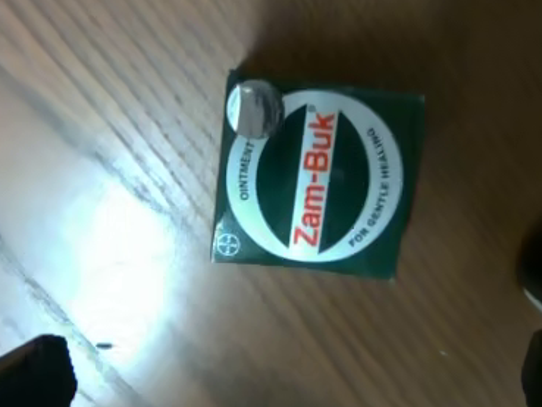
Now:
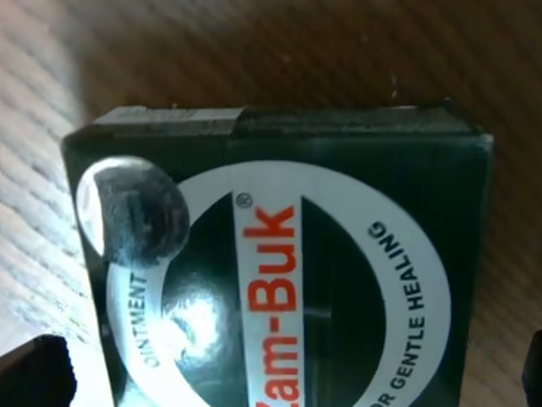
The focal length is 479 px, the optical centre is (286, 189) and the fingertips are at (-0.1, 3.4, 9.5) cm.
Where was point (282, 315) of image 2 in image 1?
[319, 173]
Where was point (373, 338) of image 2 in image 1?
[362, 192]
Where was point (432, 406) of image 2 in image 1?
[388, 240]
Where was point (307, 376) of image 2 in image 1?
[325, 212]
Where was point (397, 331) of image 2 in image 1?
[374, 189]
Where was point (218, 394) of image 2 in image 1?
[275, 219]
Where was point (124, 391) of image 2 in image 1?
[222, 216]
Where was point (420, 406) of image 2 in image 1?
[381, 239]
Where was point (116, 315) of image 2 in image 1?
[232, 165]
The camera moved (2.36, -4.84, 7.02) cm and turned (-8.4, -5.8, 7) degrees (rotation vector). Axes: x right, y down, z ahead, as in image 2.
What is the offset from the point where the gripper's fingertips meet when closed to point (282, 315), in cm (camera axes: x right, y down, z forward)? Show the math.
Same point in image 1: (319, 173)
Lens distortion: small
With the camera's turn undone = (319, 173) rotated by (8.4, 5.8, -7) degrees = (363, 94)
Parallax in y = 94 − 315 = -221 px
Pixels from centre = 94 − 189 = -95 px
Depth = (focal length × move down − pixels from centre × move ahead) ÷ parallax = (479 × (-4.84) − (-95) × 7.02) ÷ (-221) = (-2318.36 − (-666.9)) ÷ (-221) = -1651.46 ÷ (-221) = 7.5 cm
Right of the camera = (x − centre x) × depth ÷ focal length = (282 − 286) × 7.5 ÷ 479 = -0.1 cm
Down from the camera = (y − centre y) × depth ÷ focal length = (315 − 189) × 7.5 ÷ 479 = 2.0 cm
Offset = (right, down, depth) − fingertips = (-0.1, 2.0, 7.5) − (-0.1, 3.4, 9.5) = (0.0, -1.4, -2.0) cm
Between the fingers? no
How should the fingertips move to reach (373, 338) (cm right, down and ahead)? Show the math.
Same point in image 1: (362, 192)
Lens distortion: small
With the camera's turn undone = (362, 192) rotated by (8.4, 5.8, -7) degrees = (409, 108)
Parallax in y = 108 − 338 = -230 px
Pixels from centre = 108 − 189 = -81 px
Depth = (focal length × move down − pixels from centre × move ahead) ÷ parallax = (479 × (-4.84) − (-81) × 7.02) ÷ (-230) = (-2318.36 − (-568.62)) ÷ (-230) = -1749.74 ÷ (-230) = 7.6 cm
Right of the camera = (x − centre x) × depth ÷ focal length = (373 − 286) × 7.6 ÷ 479 = 1.4 cm
Down from the camera = (y − centre y) × depth ÷ focal length = (338 − 189) × 7.6 ÷ 479 = 2.4 cm
Offset = (right, down, depth) − fingertips = (1.4, 2.4, 7.6) − (-0.1, 3.4, 9.5) = (1.5, -1.0, -1.9) cm
Between the fingers? maybe
